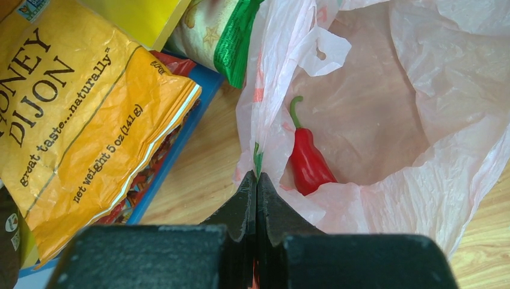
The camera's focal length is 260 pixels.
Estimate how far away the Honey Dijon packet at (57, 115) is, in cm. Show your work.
Actual size ≈ 14.8 cm
Edge pixels: (5, 185), (121, 31)
Size in the image = √((121 − 5)² + (185 − 31)²) = 193 px
Depth = focal length × actual size / size in the image = 260 × 14.8 / 193 = 19.9 cm
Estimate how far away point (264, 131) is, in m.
0.129
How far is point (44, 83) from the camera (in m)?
0.194
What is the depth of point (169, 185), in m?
0.373
